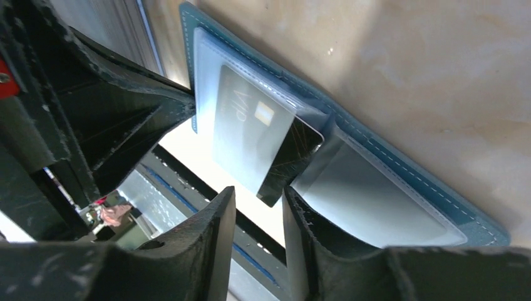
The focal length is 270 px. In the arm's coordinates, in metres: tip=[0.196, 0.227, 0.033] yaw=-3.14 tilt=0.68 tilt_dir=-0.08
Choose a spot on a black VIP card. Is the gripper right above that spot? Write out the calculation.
Black VIP card: pixel (266, 143)
Going straight down, the gripper lands at: (267, 180)
Error right in the picture ≈ -0.001 m
Error up in the picture ≈ 0.029 m
Picture right, in the arm's axes = (cos(yaw), sin(yaw)) = (cos(-3.14), sin(-3.14)) = (-1.000, -0.002)
Picture up, in the arm's axes = (-sin(yaw), cos(yaw)) = (0.002, -1.000)
Move = error right × picture right + error up × picture up = -0.001 × (-1.000, -0.002) + 0.029 × (0.002, -1.000) = (0.001, -0.029) m
Target = tip + move = (0.196, 0.227) + (0.001, -0.029) = (0.197, 0.198) m
Length of the move = √(0.001² + (-0.029)²) = 0.029 m
Lined up (within 0.02 m)? 0.029 ≥ 0.02, so no
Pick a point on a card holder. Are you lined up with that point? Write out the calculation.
Card holder: pixel (481, 230)
Going straight down, the gripper lands at: (267, 180)
Error right in the picture ≈ 0.089 m
Error up in the picture ≈ 0.035 m (as if seen from straight overhead; perspective puts the point's pixel below the landing spot)
Picture right, in the arm's axes = (cos(yaw), sin(yaw)) = (cos(-3.14), sin(-3.14)) = (-1.000, -0.002)
Picture up, in the arm's axes = (-sin(yaw), cos(yaw)) = (0.002, -1.000)
Move = error right × picture right + error up × picture up = 0.089 × (-1.000, -0.002) + 0.035 × (0.002, -1.000) = (-0.089, -0.035) m
Target = tip + move = (0.196, 0.227) + (-0.089, -0.035) = (0.107, 0.192) m
Length of the move = √((-0.089)² + (-0.035)²) = 0.096 m
Lined up (within 0.02 m)? 0.096 ≥ 0.02, so no
